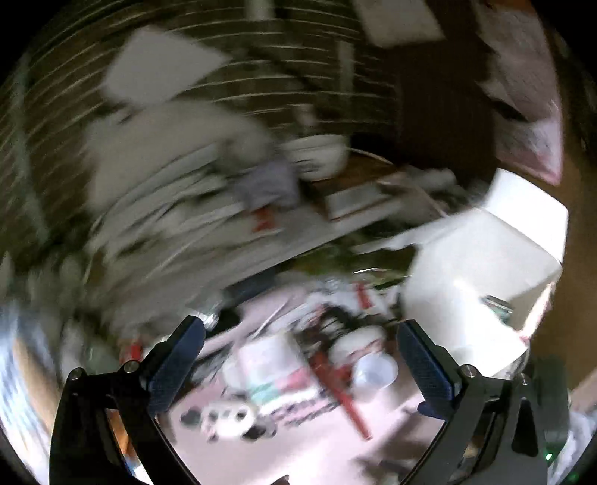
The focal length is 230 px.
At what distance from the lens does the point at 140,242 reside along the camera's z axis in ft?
0.979

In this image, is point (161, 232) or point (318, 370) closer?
point (318, 370)

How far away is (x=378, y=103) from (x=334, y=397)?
2.705 ft

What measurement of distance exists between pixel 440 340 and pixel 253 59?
2.257 ft

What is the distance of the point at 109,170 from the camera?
28.1 centimetres

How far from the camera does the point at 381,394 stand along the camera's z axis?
0.220m

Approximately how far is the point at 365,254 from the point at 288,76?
20.87 inches

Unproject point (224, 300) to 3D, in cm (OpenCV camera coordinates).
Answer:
(-10.5, 6.5, 31.0)

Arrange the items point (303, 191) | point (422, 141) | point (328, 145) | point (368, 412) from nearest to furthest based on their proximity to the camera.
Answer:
point (368, 412) < point (328, 145) < point (303, 191) < point (422, 141)

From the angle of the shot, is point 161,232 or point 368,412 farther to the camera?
point 161,232

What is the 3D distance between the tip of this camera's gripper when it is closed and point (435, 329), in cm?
14.6

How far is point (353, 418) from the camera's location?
198mm

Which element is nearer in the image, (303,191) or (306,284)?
(306,284)

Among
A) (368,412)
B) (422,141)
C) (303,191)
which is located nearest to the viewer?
(368,412)

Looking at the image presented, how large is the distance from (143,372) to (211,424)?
18.5 cm

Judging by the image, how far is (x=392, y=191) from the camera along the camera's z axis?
377mm

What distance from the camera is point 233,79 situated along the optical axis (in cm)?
44.3

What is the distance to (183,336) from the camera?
3.37 inches

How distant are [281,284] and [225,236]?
10.9 cm

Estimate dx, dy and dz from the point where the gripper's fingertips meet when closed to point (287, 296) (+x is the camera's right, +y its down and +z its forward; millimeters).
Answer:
(-16, 26, 197)

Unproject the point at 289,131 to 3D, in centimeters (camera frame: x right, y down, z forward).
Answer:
(-2.5, -34.4, 57.8)

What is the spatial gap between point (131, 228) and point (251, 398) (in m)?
0.273

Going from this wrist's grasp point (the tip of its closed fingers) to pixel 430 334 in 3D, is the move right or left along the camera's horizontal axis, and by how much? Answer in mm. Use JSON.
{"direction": "right", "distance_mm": 129}

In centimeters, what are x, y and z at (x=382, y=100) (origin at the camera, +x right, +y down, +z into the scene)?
(29.2, -53.5, 62.6)

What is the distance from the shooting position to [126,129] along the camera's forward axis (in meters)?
0.298

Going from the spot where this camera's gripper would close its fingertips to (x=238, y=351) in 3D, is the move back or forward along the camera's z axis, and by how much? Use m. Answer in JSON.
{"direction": "forward", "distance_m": 0.104}

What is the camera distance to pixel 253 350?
0.231 metres
